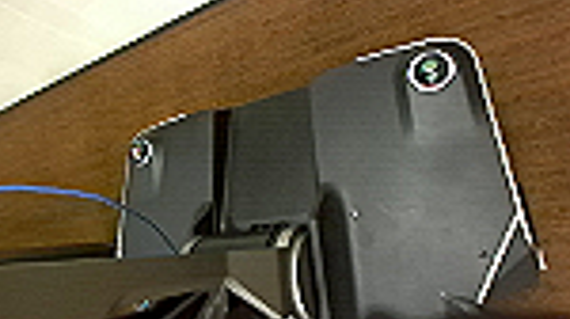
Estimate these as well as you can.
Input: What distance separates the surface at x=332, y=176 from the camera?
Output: 19.1 in.
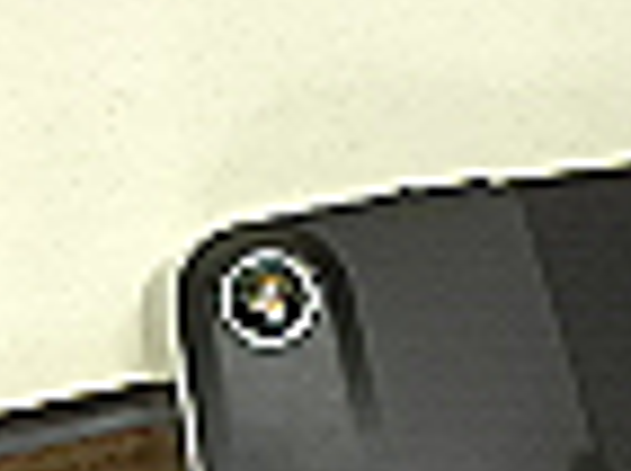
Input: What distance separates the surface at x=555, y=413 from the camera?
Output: 18.4 in.
